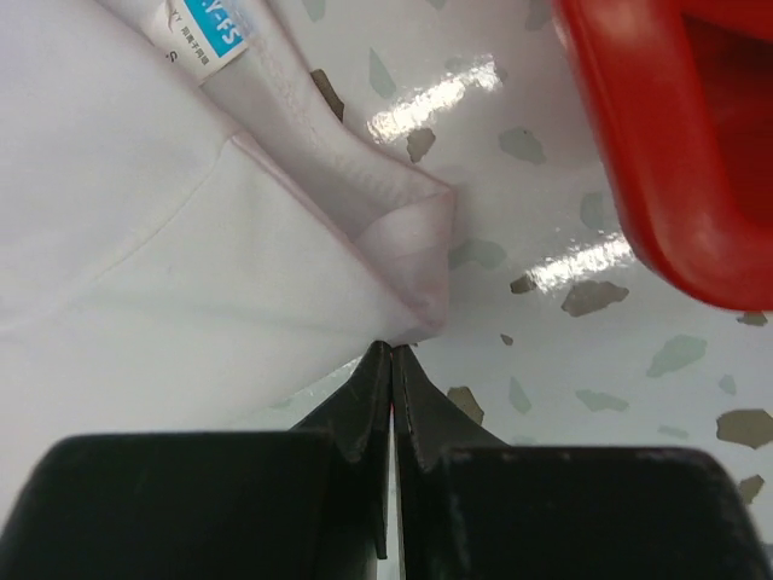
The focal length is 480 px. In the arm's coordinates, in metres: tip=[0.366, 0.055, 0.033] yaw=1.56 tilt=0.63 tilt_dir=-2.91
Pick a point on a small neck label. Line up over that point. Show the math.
Small neck label: at (199, 39)
Going straight down, the gripper lands at: (403, 330)
Offset right in the picture ≈ -0.065 m
Offset up in the picture ≈ 0.096 m
Picture right, in the arm's axes = (cos(yaw), sin(yaw)) = (cos(1.56), sin(1.56)) = (0.011, 1.000)
Picture up, in the arm's axes = (-sin(yaw), cos(yaw)) = (-1.000, 0.011)
Move = offset right · picture right + offset up · picture up = -0.065 · (0.011, 1.000) + 0.096 · (-1.000, 0.011) = (-0.097, -0.064) m
Target = tip + move = (0.366, 0.055) + (-0.097, -0.064) = (0.269, -0.009) m
Length of the move = √((-0.097)² + (-0.064)²) = 0.116 m
Already lined up (within 0.02 m)? 0.116 ≥ 0.02, so no
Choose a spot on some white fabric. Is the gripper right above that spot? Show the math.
White fabric: at (191, 274)
Going straight down, the gripper lands at: (403, 330)
Offset right in the picture ≈ -0.076 m
Offset up in the picture ≈ 0.019 m
Picture right, in the arm's axes = (cos(yaw), sin(yaw)) = (cos(1.56), sin(1.56)) = (0.011, 1.000)
Picture up, in the arm's axes = (-sin(yaw), cos(yaw)) = (-1.000, 0.011)
Move = offset right · picture right + offset up · picture up = -0.076 · (0.011, 1.000) + 0.019 · (-1.000, 0.011) = (-0.020, -0.076) m
Target = tip + move = (0.366, 0.055) + (-0.020, -0.076) = (0.346, -0.021) m
Length of the move = √((-0.020)² + (-0.076)²) = 0.079 m
Lined up (within 0.02 m)? 0.079 ≥ 0.02, so no
